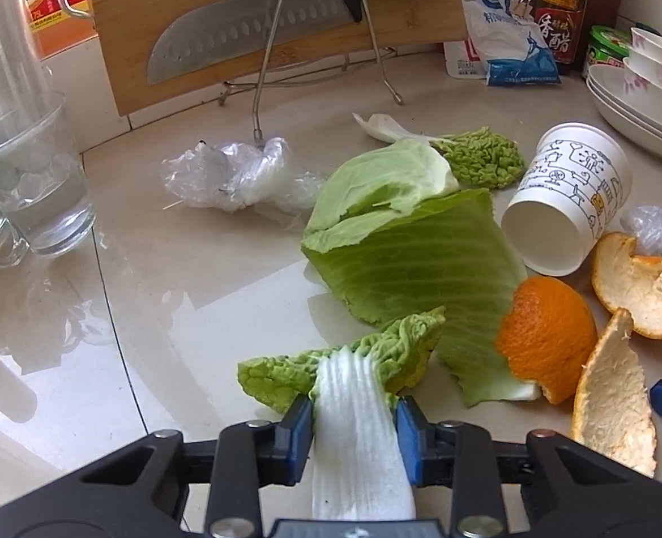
The z-distance from the camera to the knife at pixel (271, 9) is 293 millimetres.
The range from the camera to the napa cabbage leaf at pixel (356, 372) is 150 millimetres.
Of pixel (486, 522) and pixel (528, 101), the one in front from the camera's view is pixel (486, 522).
As far as I can tell, pixel (486, 213) is 197 millimetres from the camera.
Pixel (499, 278) has a depth from the camera of 196 millimetres.
The camera sees pixel (331, 353) at a depth of 161 millimetres.
When pixel (208, 265) and pixel (465, 29) are compared by camera distance, the farther is pixel (465, 29).
The vector from pixel (465, 29) to pixel (331, 353) has a length of 399 millimetres.
